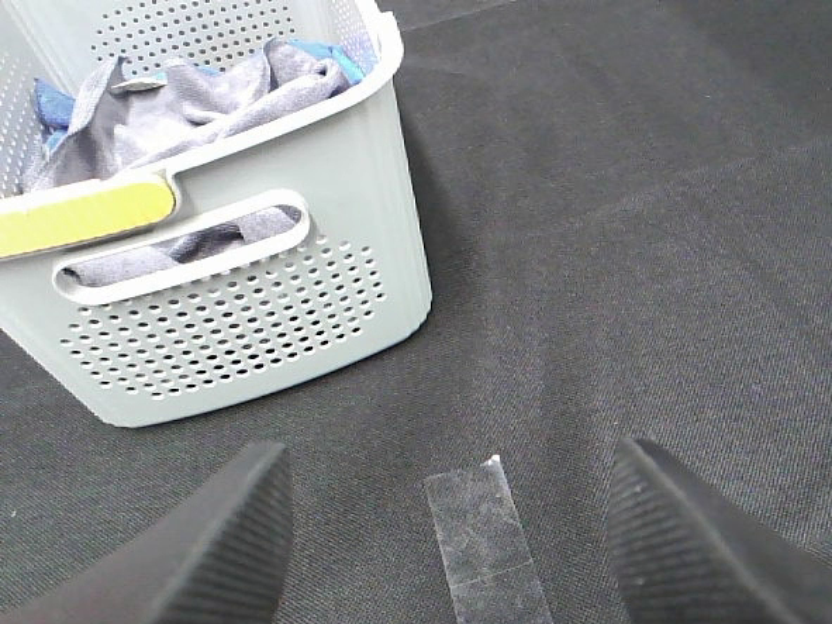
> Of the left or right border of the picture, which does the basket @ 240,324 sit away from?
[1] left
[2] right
[2] right
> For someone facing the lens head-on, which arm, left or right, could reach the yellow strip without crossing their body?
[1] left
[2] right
[2] right
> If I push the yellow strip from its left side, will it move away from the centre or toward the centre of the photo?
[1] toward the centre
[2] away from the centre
[1] toward the centre
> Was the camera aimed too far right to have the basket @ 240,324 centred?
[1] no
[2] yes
[2] yes
